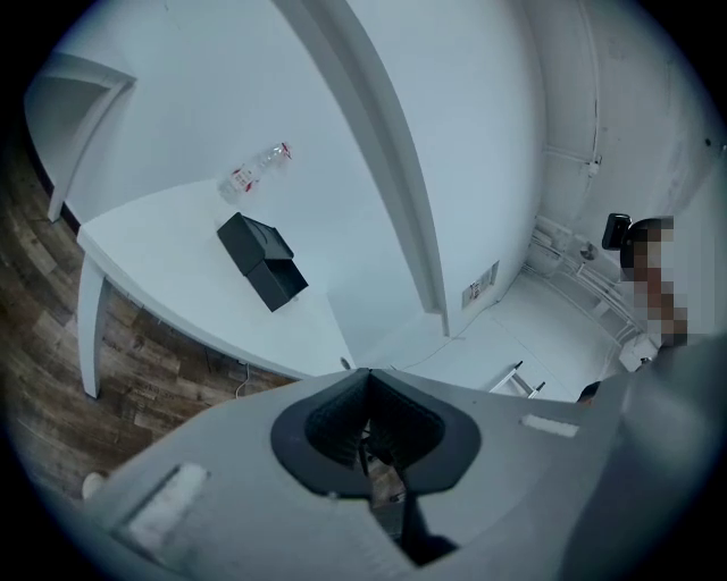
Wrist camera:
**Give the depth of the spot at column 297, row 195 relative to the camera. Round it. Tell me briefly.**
Maybe 25 inches.

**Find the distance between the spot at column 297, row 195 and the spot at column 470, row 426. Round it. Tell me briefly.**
roughly 31 inches

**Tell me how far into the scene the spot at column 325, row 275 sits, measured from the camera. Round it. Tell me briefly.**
36 inches or so.

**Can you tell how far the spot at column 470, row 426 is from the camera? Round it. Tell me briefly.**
Approximately 2 inches.

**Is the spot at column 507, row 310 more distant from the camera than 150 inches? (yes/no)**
no

